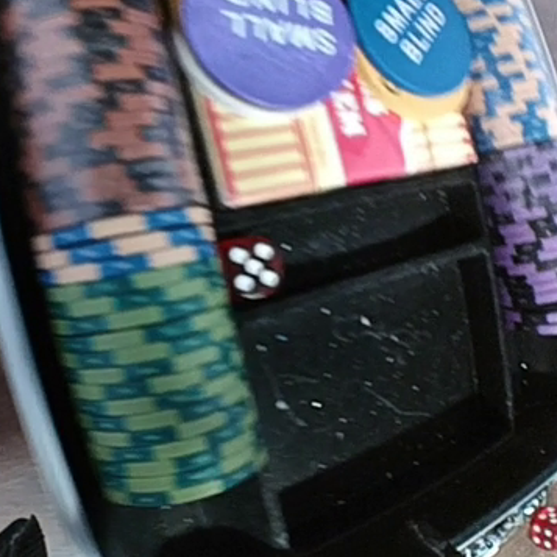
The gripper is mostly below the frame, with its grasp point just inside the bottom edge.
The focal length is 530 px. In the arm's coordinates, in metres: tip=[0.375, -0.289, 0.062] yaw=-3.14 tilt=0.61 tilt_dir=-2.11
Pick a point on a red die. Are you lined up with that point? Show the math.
Red die: at (253, 267)
Spot straight below the gripper: (157, 481)
Gap right in the image ≈ 0.019 m
Gap up in the image ≈ 0.059 m
Image right, in the arm's axes = (cos(yaw), sin(yaw)) = (cos(-3.14), sin(-3.14)) = (-1.000, -0.002)
Image up, in the arm's axes = (-sin(yaw), cos(yaw)) = (0.002, -1.000)
Move = gap right × image right + gap up × image up = 0.019 × (-1.000, -0.002) + 0.059 × (0.002, -1.000) = (-0.019, -0.059) m
Goal = tip + move = (0.375, -0.289) + (-0.019, -0.059) = (0.356, -0.348) m
Distance to move = √((-0.019)² + (-0.059)²) = 0.062 m
Lined up (within 0.02 m)? 0.062 ≥ 0.02, so no
